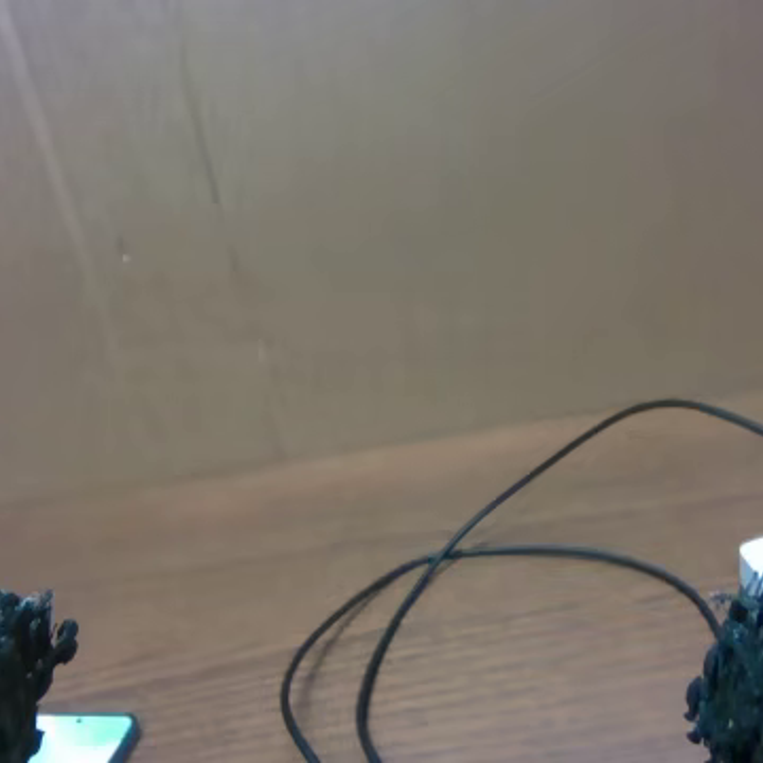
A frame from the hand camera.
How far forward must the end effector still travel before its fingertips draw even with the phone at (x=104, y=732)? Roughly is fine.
About 0.19 meters
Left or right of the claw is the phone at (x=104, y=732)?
Left
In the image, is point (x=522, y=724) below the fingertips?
Yes
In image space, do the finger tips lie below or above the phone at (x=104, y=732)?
Above
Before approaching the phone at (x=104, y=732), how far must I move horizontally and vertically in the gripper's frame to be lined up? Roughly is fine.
Left 0.16 meters, down 0.26 meters
